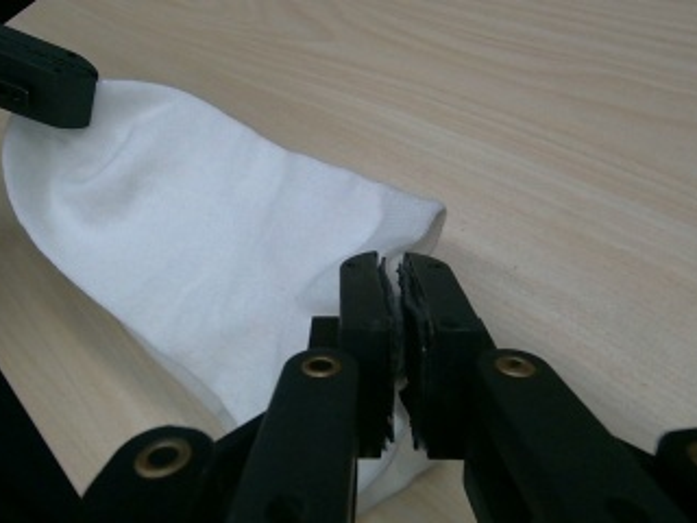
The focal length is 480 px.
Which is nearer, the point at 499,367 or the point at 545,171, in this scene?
the point at 499,367

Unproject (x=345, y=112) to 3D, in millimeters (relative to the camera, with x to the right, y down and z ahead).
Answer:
(-2, -75, 238)

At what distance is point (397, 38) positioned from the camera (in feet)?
0.845

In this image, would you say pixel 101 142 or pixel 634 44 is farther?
pixel 634 44

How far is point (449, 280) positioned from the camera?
92mm

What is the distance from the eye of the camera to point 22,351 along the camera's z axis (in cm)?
21.2

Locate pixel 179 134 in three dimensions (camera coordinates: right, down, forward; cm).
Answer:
(-6.3, -4.8, 17.7)

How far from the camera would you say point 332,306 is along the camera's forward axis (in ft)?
0.387

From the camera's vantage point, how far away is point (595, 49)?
0.719 feet

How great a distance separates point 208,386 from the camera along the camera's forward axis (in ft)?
0.444

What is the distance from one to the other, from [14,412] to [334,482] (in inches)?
12.15

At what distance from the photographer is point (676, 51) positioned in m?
0.207

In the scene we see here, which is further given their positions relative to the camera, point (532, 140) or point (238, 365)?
point (532, 140)

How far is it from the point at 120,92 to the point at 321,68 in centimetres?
11.6

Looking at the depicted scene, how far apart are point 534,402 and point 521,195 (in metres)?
0.143

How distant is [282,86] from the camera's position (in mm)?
261

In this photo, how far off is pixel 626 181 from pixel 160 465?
0.188 m
